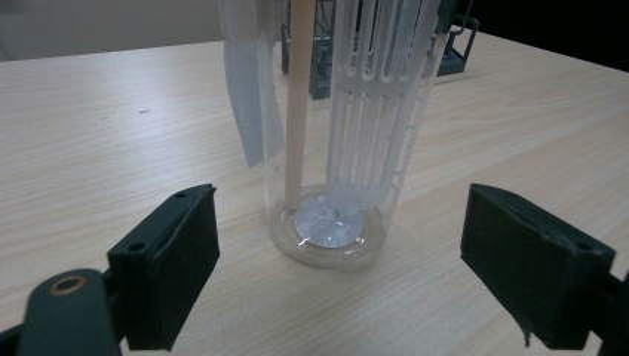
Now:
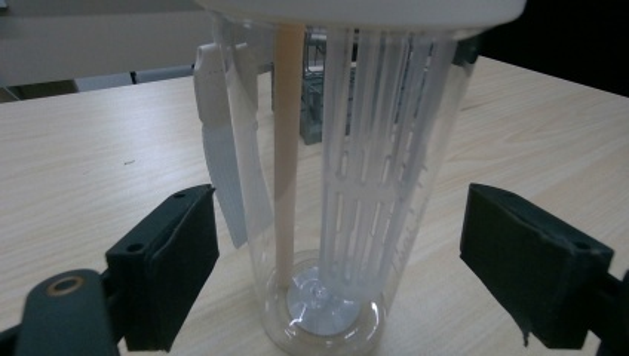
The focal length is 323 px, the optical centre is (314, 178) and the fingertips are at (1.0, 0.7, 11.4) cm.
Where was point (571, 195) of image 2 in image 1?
[565, 150]
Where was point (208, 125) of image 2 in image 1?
[231, 41]
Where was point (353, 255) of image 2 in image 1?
[356, 172]
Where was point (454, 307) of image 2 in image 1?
[449, 232]
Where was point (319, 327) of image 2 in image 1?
[324, 241]
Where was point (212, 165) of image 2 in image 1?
[232, 82]
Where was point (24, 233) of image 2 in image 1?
[50, 163]
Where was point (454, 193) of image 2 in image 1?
[453, 145]
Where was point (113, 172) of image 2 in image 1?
[130, 119]
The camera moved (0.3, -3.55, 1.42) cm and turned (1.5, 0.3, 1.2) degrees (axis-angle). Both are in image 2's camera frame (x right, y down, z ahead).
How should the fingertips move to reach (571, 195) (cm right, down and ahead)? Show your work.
Match in image 1: (565, 150)
Lens distortion: small
Without the rotation = (565, 150) rotated by (-1.5, -0.3, -1.2) degrees = (561, 153)
Disparity in y = 153 - 195 = -42 px
Pixels from centre = 153 - 178 = -25 px
Depth = (focal length × move down - pixels from centre × move ahead) / disparity = (323 × (-3.55) - (-25) × 1.42) / (-42) = (-1146.65 - (-35.5)) / (-42) = -1111.15 / (-42) = 26.5 cm
Right of the camera ≈ 21.4 cm
Down from the camera ≈ 1.4 cm
From the fingertips = (right, down, depth) - fingertips = (21.4, 1.4, 26.5) - (1.0, 0.7, 11.4) = (20.4, 0.7, 15.1) cm
Between the fingers? no
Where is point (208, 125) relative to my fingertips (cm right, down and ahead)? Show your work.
Match in image 1: (231, 41)
Lens distortion: small
Without the rotation = (231, 41) rotated by (-1.5, -0.3, -1.2) degrees = (227, 52)
Disparity in y = 52 - 125 = -73 px
Pixels from centre = 52 - 178 = -126 px
Depth = (focal length × move down - pixels from centre × move ahead) / disparity = (323 × (-3.55) - (-126) × 1.42) / (-73) = (-1146.65 - (-178.92)) / (-73) = -967.73 / (-73) = 13.3 cm
Right of the camera = (x - centre x) × depth / focal length = (208 - 314) × 13.3 / 323 = -4.4 cm
Down from the camera = (y - centre y) × depth / focal length = (125 - 178) × 13.3 / 323 = -2.2 cm
From the fingertips = (right, down, depth) - fingertips = (-4.4, -2.2, 13.3) - (1.0, 0.7, 11.4) = (-5.4, -2.9, 1.9) cm
Between the fingers? no
